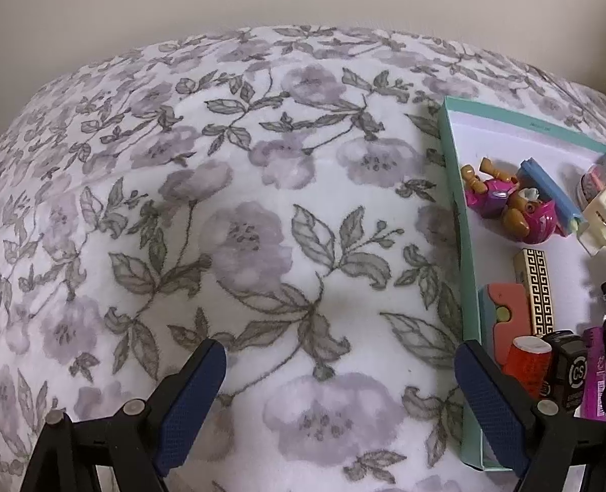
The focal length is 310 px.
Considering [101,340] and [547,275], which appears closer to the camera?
[547,275]

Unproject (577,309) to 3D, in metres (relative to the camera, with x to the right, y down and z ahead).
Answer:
(0.209, 0.048, 0.166)

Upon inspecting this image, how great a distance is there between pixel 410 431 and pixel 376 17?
0.52 metres

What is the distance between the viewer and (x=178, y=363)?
0.596 feet

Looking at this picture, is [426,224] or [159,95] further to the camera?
[159,95]

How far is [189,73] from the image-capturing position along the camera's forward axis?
0.35 meters

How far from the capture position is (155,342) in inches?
7.46

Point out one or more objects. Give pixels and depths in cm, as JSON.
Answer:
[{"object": "floral blanket", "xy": [249, 235], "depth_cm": 22.3}]

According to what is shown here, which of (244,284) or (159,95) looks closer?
(244,284)

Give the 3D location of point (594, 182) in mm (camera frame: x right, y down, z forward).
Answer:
(265, -64, 188)

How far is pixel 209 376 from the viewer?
0.10 metres

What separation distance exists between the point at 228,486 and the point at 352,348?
119 mm

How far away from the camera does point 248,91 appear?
31.1 cm

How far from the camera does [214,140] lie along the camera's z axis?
0.28m

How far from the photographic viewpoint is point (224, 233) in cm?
22.5

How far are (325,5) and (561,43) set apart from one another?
0.41m

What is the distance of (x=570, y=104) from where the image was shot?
293 mm

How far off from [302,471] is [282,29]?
1.727 ft
